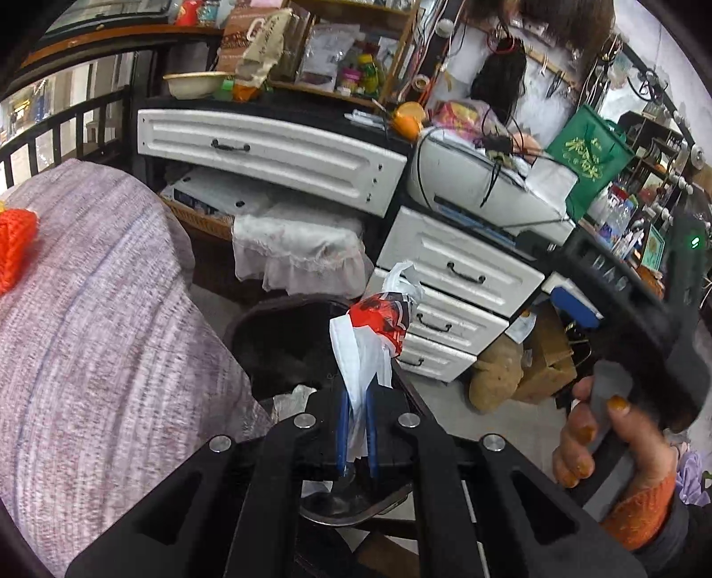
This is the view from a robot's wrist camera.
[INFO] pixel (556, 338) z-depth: 35.1 in
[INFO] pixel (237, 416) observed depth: 6.1 in
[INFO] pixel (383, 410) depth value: 3.3 in
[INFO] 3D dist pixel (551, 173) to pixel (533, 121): 18.8 in
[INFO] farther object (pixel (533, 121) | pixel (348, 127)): pixel (533, 121)
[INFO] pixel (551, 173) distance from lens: 16.3 in
